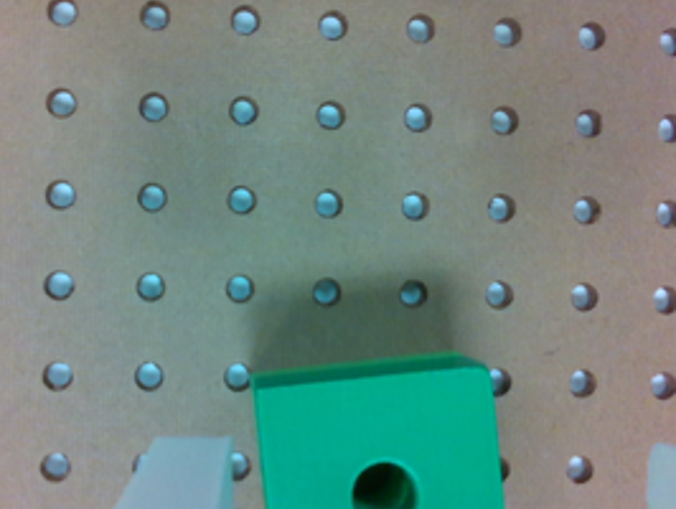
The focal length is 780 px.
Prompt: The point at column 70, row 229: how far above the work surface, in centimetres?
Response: 0.0

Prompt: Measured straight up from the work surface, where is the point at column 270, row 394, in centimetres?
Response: 3.1

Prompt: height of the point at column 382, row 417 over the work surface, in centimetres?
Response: 3.1

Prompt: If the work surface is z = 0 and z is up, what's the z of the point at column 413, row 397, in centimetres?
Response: 3.1

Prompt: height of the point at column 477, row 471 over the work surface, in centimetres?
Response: 3.2

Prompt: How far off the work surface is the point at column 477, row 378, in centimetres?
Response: 3.1

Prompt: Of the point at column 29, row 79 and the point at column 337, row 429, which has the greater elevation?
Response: point at column 337, row 429

